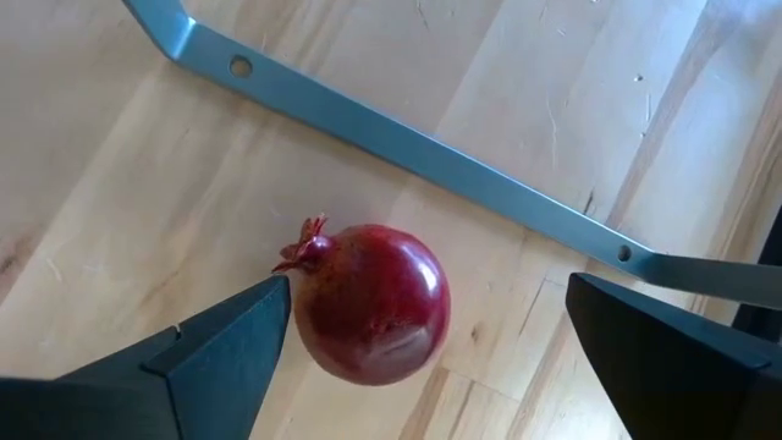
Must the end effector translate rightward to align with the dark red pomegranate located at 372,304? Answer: nope
